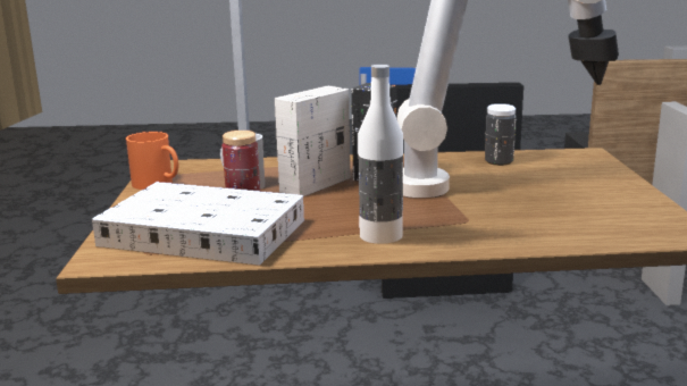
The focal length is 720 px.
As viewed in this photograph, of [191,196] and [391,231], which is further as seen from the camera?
[191,196]

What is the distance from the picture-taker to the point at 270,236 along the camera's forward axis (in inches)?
47.80

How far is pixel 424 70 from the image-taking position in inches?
54.93

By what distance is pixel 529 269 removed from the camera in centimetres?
119.0

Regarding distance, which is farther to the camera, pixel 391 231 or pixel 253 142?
pixel 253 142

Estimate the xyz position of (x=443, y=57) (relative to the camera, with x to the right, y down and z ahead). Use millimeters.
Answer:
(192, -262, 1379)

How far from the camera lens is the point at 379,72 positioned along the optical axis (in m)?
1.172

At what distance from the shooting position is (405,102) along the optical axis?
1.475 meters

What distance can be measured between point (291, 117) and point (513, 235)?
48.8 cm

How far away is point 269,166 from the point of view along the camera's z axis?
168.3cm

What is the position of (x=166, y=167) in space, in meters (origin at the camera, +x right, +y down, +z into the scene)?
(-0.371, -0.054, 1.553)

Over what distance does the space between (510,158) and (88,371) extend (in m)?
1.755

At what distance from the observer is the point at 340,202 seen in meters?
1.445

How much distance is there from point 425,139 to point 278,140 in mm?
295

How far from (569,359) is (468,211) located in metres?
1.441

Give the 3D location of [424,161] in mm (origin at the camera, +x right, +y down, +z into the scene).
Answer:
(162, -63, 1449)

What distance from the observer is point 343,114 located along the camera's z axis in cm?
152.2

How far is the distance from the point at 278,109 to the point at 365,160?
1.005ft

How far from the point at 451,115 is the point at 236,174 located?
155.1 centimetres

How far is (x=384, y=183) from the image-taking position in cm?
121.2
